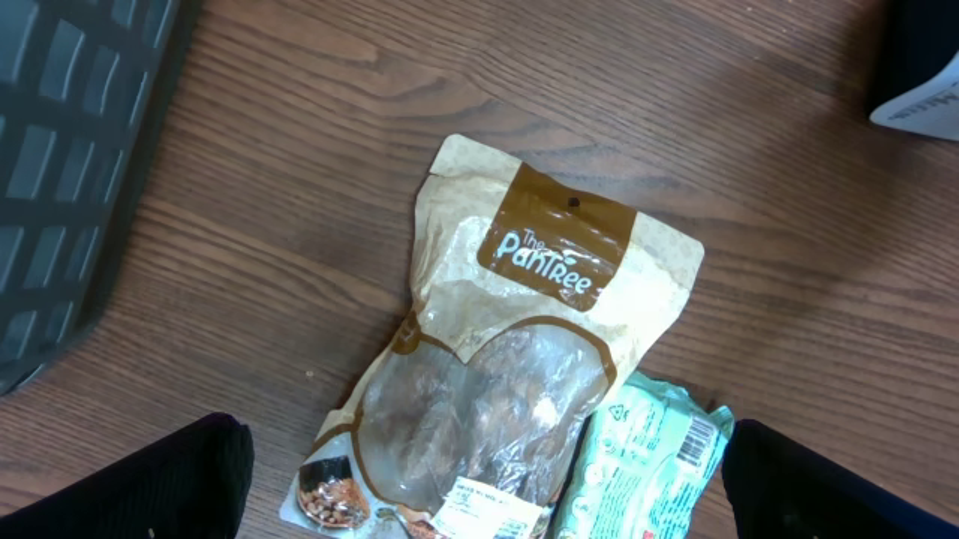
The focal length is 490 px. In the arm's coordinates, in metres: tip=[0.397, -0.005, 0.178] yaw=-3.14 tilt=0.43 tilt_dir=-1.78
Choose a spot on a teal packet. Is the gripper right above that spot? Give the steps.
Teal packet: pixel (654, 442)
Going straight down, the gripper lands at: (451, 327)
Gap right in the picture ≈ 0.114 m
Gap up in the picture ≈ -0.066 m
Picture right, in the arm's axes = (cos(yaw), sin(yaw)) = (cos(-3.14), sin(-3.14)) = (-1.000, -0.002)
Picture up, in the arm's axes = (-sin(yaw), cos(yaw)) = (0.002, -1.000)
Move = gap right × picture right + gap up × picture up = 0.114 × (-1.000, -0.002) + (-0.066) × (0.002, -1.000) = (-0.114, 0.066) m
New position = tip + move = (0.397, -0.005) + (-0.114, 0.066) = (0.283, 0.061) m
Distance to move = √((-0.114)² + 0.066²) = 0.132 m
Lined up (within 0.02 m)? 0.132 ≥ 0.02, so no
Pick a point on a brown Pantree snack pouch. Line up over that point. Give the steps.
Brown Pantree snack pouch: pixel (550, 276)
Going straight down, the gripper lands at: (451, 327)
Gap right in the picture ≈ 0.051 m
Gap up in the picture ≈ 0.026 m
Picture right, in the arm's axes = (cos(yaw), sin(yaw)) = (cos(-3.14), sin(-3.14)) = (-1.000, -0.002)
Picture up, in the arm's axes = (-sin(yaw), cos(yaw)) = (0.002, -1.000)
Move = gap right × picture right + gap up × picture up = 0.051 × (-1.000, -0.002) + 0.026 × (0.002, -1.000) = (-0.051, -0.026) m
New position = tip + move = (0.397, -0.005) + (-0.051, -0.026) = (0.346, -0.031) m
Distance to move = √((-0.051)² + (-0.026)²) = 0.057 m
Lined up before moving (within 0.02 m)? 0.057 ≥ 0.02, so no
